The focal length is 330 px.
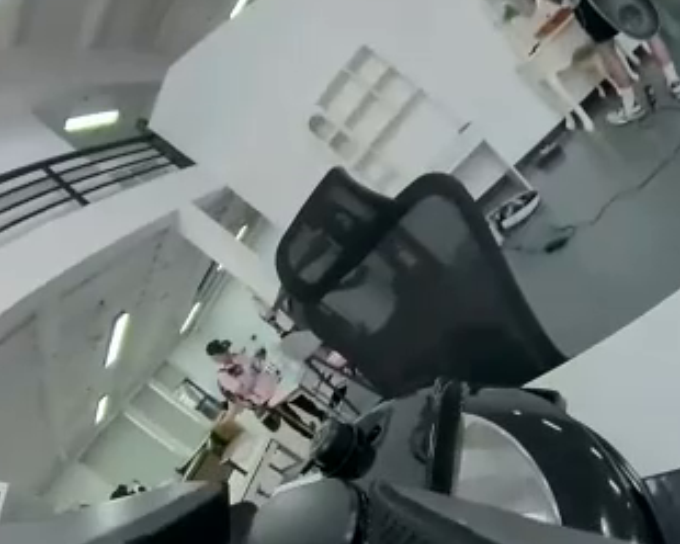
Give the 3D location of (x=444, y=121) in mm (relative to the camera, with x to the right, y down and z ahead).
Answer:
(1029, -1483, 3168)

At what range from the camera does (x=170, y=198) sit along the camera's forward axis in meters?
3.457

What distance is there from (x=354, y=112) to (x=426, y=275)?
3111 millimetres

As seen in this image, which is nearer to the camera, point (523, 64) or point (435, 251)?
point (435, 251)

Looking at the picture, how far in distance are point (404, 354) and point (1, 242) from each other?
335.1 cm

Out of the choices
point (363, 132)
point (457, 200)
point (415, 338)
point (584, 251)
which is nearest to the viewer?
point (457, 200)

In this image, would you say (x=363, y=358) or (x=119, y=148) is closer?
(x=363, y=358)

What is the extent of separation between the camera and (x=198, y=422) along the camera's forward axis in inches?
179.27

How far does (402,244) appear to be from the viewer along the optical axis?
2.213 ft

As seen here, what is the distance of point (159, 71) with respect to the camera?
3470 mm

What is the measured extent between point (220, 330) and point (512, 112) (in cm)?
499.2

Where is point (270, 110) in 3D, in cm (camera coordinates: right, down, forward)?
(-71.7, -177.8, 347.0)

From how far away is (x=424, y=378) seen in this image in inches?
30.57

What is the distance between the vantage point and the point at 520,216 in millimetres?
2257

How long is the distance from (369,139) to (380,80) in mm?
597

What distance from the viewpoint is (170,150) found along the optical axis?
13.019ft

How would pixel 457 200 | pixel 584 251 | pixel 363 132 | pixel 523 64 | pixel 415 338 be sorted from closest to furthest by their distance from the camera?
pixel 457 200
pixel 415 338
pixel 584 251
pixel 523 64
pixel 363 132

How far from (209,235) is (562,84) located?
3.784 metres

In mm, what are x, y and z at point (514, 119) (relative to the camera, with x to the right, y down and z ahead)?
(1668, -1480, 2970)

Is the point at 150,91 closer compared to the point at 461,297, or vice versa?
the point at 461,297

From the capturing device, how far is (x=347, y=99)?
10.782 ft

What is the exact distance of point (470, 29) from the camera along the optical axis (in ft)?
9.089

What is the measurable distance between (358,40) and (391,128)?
0.925 meters
